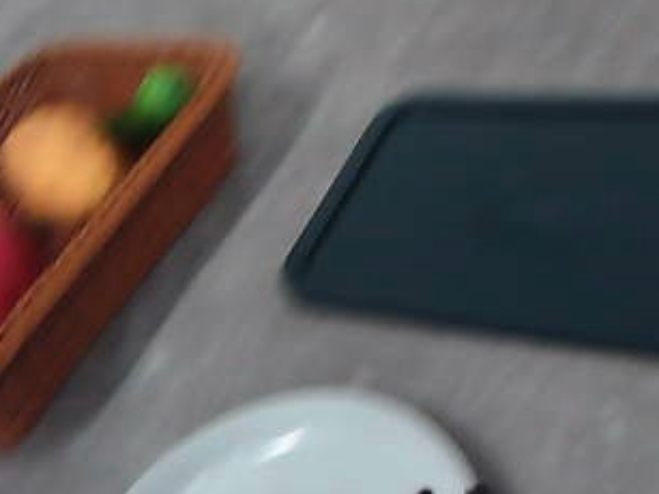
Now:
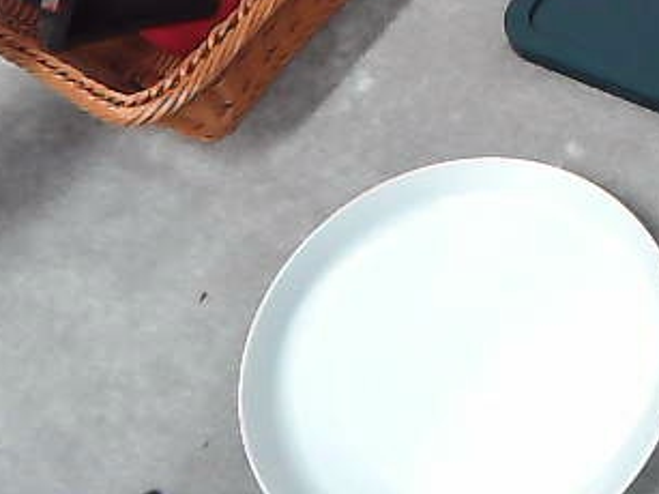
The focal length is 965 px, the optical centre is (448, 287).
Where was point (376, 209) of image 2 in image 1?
[179, 474]
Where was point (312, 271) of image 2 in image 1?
out of view
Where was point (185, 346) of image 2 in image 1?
out of view
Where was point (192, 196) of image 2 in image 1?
out of view
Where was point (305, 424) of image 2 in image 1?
out of view
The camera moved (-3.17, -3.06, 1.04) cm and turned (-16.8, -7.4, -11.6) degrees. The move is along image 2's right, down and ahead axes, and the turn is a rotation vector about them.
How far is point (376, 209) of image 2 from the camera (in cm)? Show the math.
Same point in image 1: (179, 474)
Lens distortion: small
Without the rotation = (179, 474) rotated by (16.8, 7.4, 11.6) degrees = (308, 145)
Shift in x = 308 − 376 = -68 px
Pixels from centre = 308 − 448 = -140 px
Depth = (focal length × move right − pixels from centre × move ahead) / shift = (965 × (-3.17) − (-140) × 1.04) / (-68) = (-3059.05 − (-145.6)) / (-68) = -2913.45 / (-68) = 42.8 cm
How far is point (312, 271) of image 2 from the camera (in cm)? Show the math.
Same point in image 1: out of view, so can't triangulate
Depth by eye ≈ 43.5 cm
